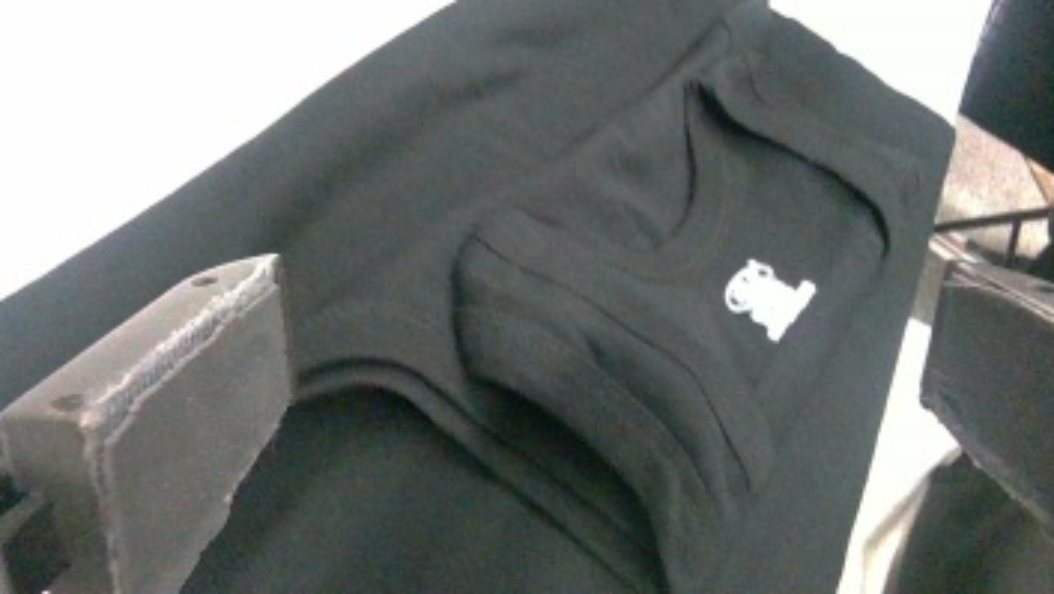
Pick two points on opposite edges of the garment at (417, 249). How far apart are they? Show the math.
Real span ≈ 30.5 cm
Edge pixels: (91, 249), (921, 249)
Span in pixels = 921 - 91 = 830 px
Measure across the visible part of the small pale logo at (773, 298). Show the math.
Real span ≈ 2.4 cm
Edge pixels: (739, 273), (797, 315)
Span in pixels = √((797 - 739)² + (315 - 273)²) = 72 px
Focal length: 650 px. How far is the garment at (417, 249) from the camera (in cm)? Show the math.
Depth = focal length × real span / span in pixels = 650 × 30.5 / 830 = 23.9 cm
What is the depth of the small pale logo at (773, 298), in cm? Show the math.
Depth = focal length × real span / span in pixels = 650 × 2.4 / 72 = 21.7 cm
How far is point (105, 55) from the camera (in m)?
0.214
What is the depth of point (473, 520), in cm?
16.8
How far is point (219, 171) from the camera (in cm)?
19.9
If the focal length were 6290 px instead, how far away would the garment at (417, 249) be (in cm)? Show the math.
Depth = focal length × real span / span in pixels = 6290 × 30.5 / 830 = 231.1 cm
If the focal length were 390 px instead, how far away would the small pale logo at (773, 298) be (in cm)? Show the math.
Depth = focal length × real span / span in pixels = 390 × 2.4 / 72 = 13.0 cm
